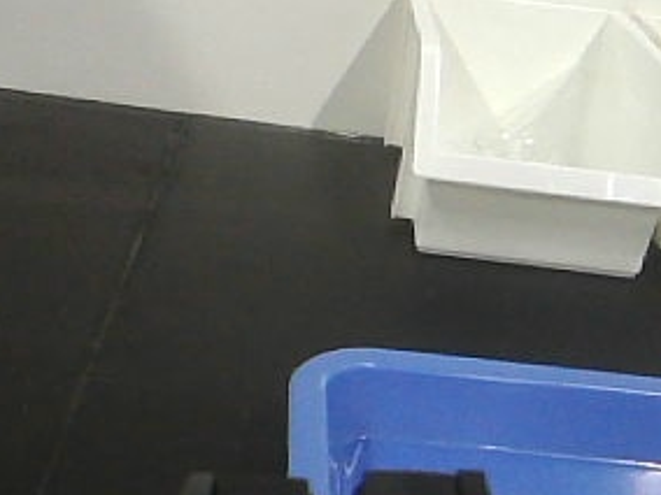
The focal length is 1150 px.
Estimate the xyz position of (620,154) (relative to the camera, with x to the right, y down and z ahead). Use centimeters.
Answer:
(17.5, -5.6, 69.6)

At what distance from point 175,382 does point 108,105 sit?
364 mm

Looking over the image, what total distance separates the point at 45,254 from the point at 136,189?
107 mm

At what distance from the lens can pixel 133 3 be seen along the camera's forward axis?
0.792 m

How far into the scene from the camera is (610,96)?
2.425 ft

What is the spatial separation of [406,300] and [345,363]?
14.2 cm

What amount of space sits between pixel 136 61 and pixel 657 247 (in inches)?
14.75

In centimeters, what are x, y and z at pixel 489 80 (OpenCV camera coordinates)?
(11.2, -11.8, 81.4)

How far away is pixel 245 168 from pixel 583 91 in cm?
24.1

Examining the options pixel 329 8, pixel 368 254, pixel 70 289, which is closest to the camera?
pixel 70 289

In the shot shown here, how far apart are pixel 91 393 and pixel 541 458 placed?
7.29 inches

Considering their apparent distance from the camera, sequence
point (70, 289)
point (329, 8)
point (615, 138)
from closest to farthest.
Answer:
1. point (70, 289)
2. point (615, 138)
3. point (329, 8)

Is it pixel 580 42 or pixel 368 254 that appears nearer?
pixel 368 254

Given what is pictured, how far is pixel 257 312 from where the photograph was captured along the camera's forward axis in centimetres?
55.7

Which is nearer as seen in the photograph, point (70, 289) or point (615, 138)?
point (70, 289)

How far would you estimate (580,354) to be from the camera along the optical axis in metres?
0.564

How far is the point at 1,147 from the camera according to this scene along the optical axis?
70.7cm

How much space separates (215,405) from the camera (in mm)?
476

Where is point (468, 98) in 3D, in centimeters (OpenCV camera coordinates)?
(9.7, -10.4, 81.3)

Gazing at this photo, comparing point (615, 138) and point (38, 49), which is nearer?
point (615, 138)

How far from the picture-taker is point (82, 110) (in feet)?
2.600

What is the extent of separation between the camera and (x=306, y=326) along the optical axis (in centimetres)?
55.1

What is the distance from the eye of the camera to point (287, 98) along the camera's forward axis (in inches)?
32.34
